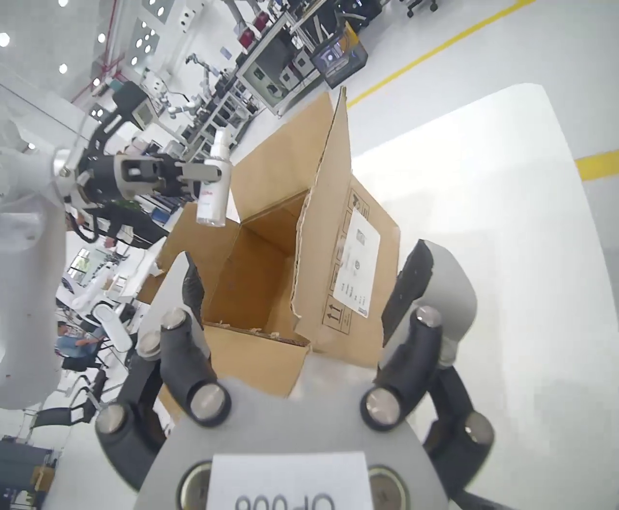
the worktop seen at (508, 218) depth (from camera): 29.1 centimetres
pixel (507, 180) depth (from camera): 31.3 centimetres
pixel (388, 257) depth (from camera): 35.6 centimetres
